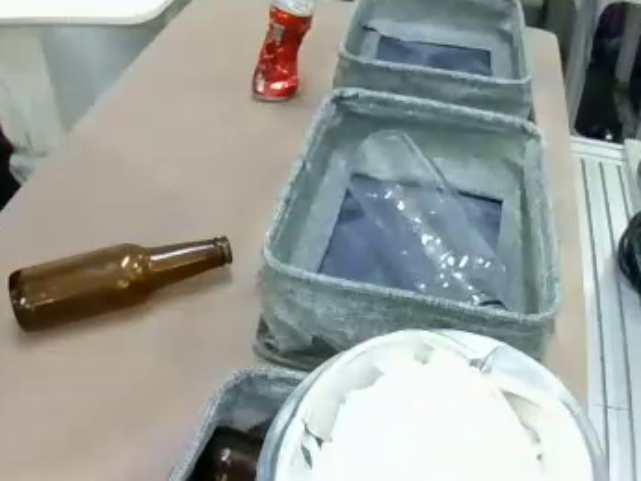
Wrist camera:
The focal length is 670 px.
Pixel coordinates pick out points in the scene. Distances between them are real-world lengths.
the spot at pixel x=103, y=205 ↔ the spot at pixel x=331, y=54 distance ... 416 millimetres
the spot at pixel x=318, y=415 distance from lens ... 99 millimetres
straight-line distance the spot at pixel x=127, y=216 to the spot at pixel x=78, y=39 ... 1739 millimetres
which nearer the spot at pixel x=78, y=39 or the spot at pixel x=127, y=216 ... the spot at pixel x=127, y=216
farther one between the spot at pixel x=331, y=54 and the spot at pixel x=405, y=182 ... the spot at pixel x=331, y=54
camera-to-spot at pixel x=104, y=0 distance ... 1116 millimetres
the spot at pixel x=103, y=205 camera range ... 675 millimetres
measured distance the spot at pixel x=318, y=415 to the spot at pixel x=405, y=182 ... 596 millimetres
